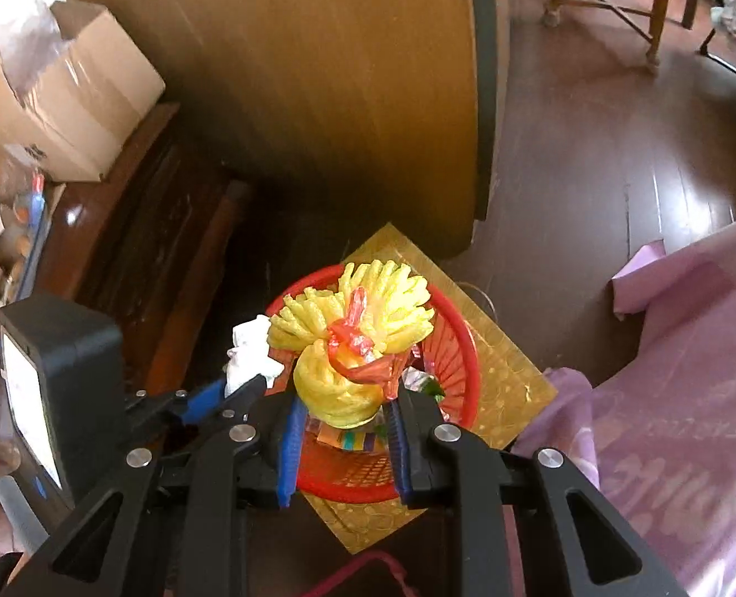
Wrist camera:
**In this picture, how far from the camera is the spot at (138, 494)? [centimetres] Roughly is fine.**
about 5cm

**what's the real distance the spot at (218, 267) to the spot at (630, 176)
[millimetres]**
about 940mm

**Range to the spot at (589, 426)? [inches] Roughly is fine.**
about 12in

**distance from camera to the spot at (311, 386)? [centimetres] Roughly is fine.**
about 10cm

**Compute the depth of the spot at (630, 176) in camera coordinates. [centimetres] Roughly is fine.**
about 61cm

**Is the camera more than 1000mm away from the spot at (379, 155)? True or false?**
false

